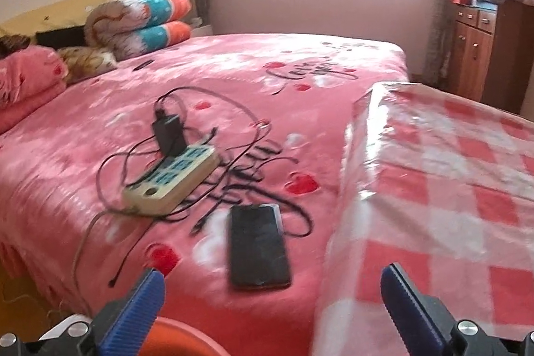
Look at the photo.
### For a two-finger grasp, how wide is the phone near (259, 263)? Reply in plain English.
Probably around 2.6 inches.

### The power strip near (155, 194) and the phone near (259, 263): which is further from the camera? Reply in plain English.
the power strip

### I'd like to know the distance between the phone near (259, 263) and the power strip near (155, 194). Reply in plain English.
Estimated: 7.2 inches.

